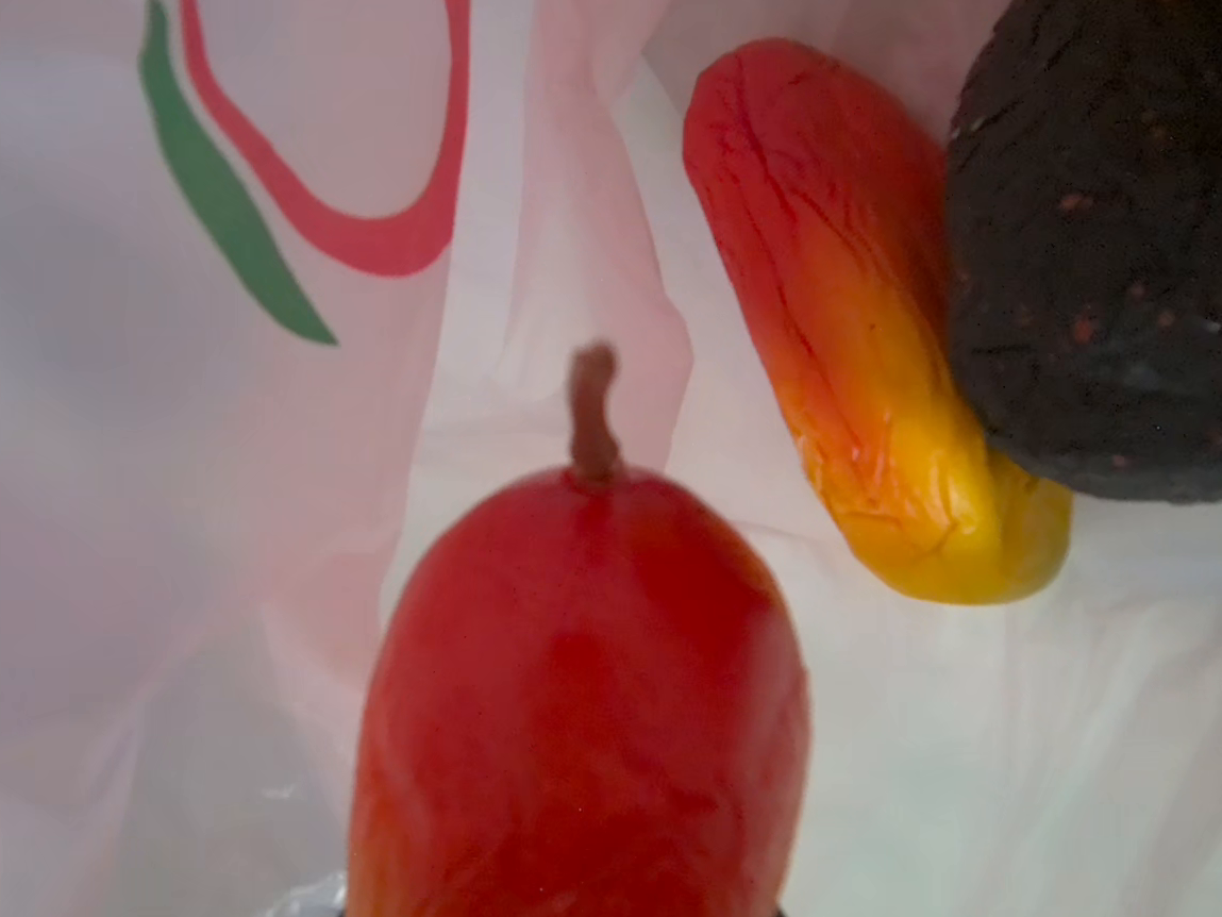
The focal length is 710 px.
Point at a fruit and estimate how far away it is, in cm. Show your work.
Location: (809, 160)
Endpoints: (767, 40), (983, 601)
Size in the image = sqrt((983 - 767)^2 + (601 - 40)^2) = 601 px
Actual size: about 11.9 cm
Depth = focal length * actual size / size in the image = 710 * 11.9 / 601 = 14.1 cm
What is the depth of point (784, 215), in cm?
14.7
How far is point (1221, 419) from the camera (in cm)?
9.3
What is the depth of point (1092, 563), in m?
0.158
